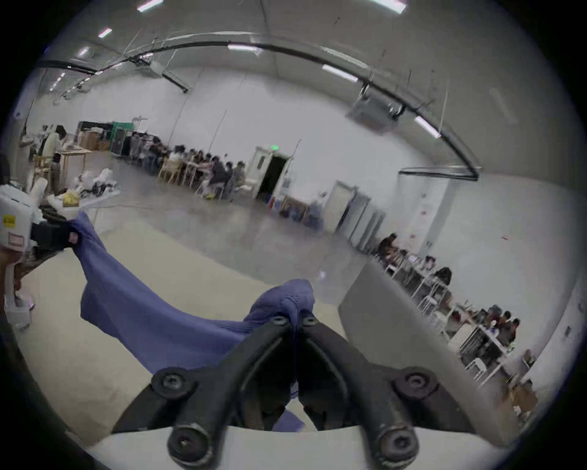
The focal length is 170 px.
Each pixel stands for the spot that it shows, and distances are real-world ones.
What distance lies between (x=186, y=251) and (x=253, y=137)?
250.37 inches

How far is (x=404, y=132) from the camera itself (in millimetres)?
5301

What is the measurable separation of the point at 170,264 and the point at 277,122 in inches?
266.31

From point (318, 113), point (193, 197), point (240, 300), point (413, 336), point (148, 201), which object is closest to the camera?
point (413, 336)

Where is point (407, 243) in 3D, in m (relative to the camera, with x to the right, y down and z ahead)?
(5.077, 0.373, 6.710)

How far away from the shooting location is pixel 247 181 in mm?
6582

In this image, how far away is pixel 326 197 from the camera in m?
6.723

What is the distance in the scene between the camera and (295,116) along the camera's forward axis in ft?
19.067

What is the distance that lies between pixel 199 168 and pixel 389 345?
17.626ft

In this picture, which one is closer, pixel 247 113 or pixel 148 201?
pixel 148 201

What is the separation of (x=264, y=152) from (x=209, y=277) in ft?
20.954

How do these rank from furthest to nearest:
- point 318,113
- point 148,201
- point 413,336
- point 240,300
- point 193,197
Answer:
point 318,113, point 193,197, point 148,201, point 240,300, point 413,336

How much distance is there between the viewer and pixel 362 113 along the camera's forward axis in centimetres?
293.7

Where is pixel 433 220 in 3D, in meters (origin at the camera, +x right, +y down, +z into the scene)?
(5.700, -0.582, 5.581)

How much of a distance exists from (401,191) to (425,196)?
134.6 centimetres

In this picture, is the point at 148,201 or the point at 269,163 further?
the point at 269,163

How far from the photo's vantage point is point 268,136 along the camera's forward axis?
6089 millimetres

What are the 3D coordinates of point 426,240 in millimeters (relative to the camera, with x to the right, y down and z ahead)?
(5454, 230, 5792)

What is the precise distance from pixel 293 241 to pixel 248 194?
3.654 metres

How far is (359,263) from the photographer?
4.997 meters

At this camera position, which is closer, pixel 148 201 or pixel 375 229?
pixel 148 201

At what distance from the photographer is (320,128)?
5.942 m

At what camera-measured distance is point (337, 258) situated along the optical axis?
4.535 metres
